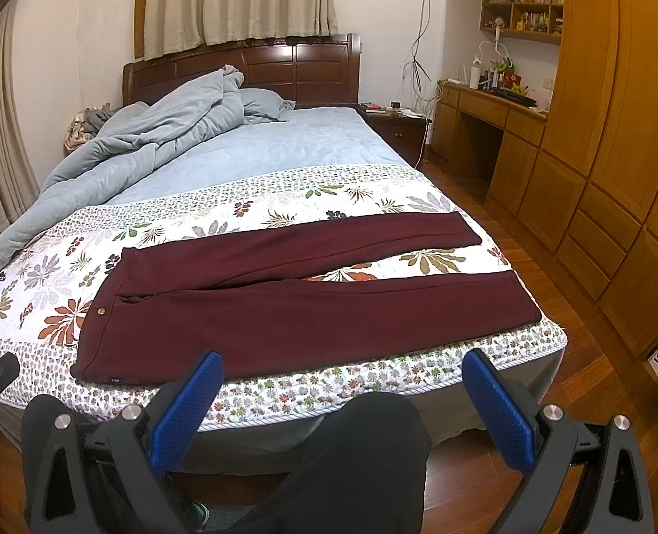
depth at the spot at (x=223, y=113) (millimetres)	1272
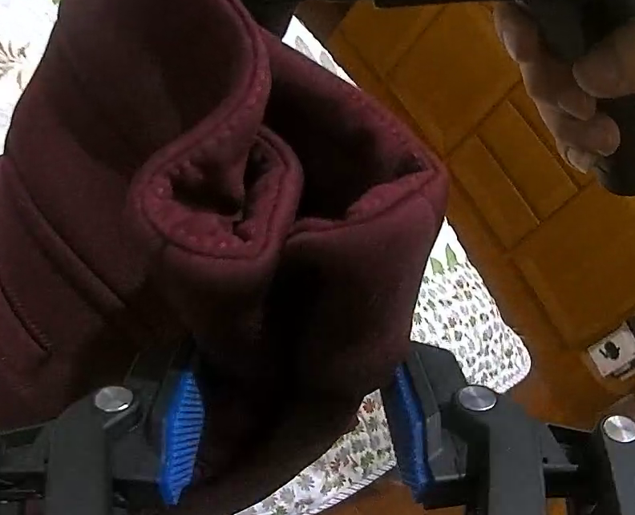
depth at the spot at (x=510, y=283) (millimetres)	1456
